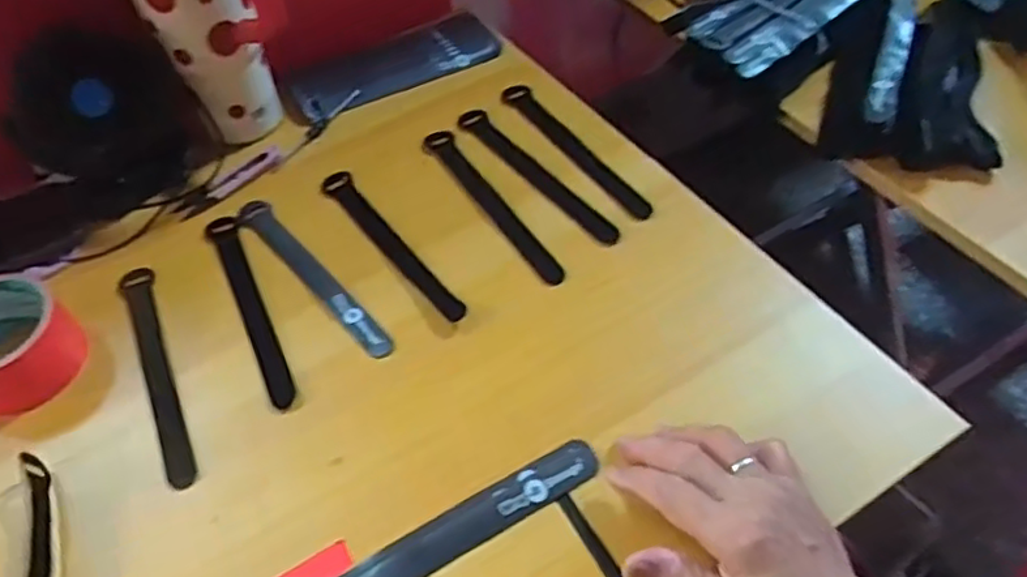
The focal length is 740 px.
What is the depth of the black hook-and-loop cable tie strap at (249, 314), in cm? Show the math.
Edges: (217, 218), (291, 407)
Actual size ~ 14.9 cm
Size in pixels = sqrt((291 - 217)**2 + (407 - 218)**2) = 203 px
Depth = focal length * actual size / size in pixels = 740 * 14.9 / 203 = 54.3 cm
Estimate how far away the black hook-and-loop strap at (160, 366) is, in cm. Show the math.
Edges: (133, 270), (182, 489)
Actual size ~ 15.8 cm
Size in pixels = sqrt((182 - 133)**2 + (489 - 270)**2) = 224 px
Depth = focal length * actual size / size in pixels = 740 * 15.8 / 224 = 52.2 cm
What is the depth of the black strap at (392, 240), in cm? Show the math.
Edges: (329, 176), (465, 317)
Actual size ~ 15.0 cm
Size in pixels = sqrt((465 - 329)**2 + (317 - 176)**2) = 196 px
Depth = focal length * actual size / size in pixels = 740 * 15.0 / 196 = 56.6 cm
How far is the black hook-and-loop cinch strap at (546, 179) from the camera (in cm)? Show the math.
Edges: (464, 113), (617, 240)
Actual size ~ 16.2 cm
Size in pixels = sqrt((617 - 464)**2 + (240 - 113)**2) = 199 px
Depth = focal length * actual size / size in pixels = 740 * 16.2 / 199 = 60.2 cm
